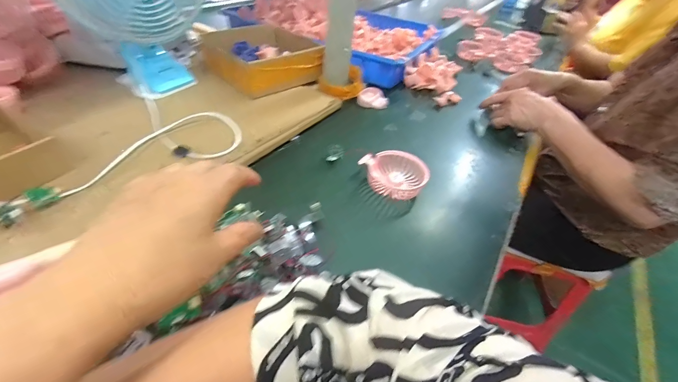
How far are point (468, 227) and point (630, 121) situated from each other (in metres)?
0.364

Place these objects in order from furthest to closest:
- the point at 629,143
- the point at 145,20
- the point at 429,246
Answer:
the point at 429,246 → the point at 629,143 → the point at 145,20

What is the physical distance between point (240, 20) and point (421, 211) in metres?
0.724

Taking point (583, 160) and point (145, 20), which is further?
point (583, 160)

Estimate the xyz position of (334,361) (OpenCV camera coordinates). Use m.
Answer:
(-0.003, 0.107, 0.191)

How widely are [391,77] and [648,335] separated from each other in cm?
112.5

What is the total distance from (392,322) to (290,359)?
6.9 cm

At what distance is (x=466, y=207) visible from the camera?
2.470 feet

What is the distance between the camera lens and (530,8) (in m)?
1.140

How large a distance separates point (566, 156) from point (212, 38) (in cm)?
72.0

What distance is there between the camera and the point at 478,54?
846 mm

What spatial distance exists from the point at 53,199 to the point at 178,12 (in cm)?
32.4

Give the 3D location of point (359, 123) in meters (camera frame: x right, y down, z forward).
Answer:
(0.044, -0.144, 0.643)

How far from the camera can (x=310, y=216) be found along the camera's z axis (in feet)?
1.337

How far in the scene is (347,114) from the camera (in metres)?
0.633

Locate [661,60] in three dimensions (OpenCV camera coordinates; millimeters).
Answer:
(572, -231, 537)

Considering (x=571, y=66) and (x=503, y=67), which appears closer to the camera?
(x=503, y=67)

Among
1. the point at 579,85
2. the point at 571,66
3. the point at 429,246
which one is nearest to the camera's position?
the point at 579,85

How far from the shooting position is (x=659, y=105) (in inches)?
17.98

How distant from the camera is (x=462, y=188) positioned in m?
0.753

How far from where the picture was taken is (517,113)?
1.915 feet

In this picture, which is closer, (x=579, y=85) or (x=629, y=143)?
(x=629, y=143)

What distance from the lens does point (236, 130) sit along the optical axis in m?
0.501
